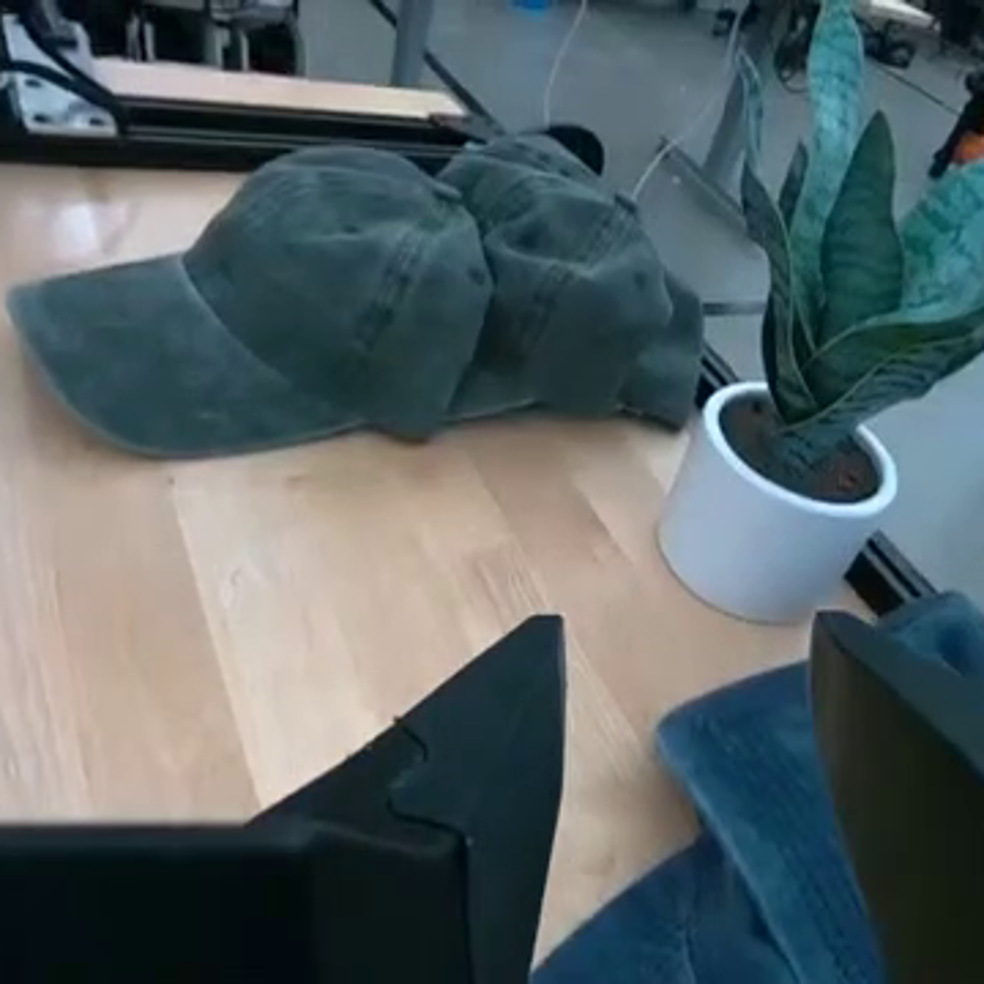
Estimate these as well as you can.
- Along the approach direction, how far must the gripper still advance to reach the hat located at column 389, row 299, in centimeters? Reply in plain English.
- Around 31.5 centimetres forward.
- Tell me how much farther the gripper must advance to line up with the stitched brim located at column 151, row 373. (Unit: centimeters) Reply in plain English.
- Around 28.6 centimetres forward.
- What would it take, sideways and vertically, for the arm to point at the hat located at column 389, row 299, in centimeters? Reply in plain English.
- Correction is 10.7 centimetres to the left and 0.1 centimetres up.
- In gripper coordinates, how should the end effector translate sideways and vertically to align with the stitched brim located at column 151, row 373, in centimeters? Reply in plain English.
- To center the stitched brim located at column 151, row 373 on the tool axis, the gripper moves 20.9 centimetres to the left and 2.7 centimetres down.
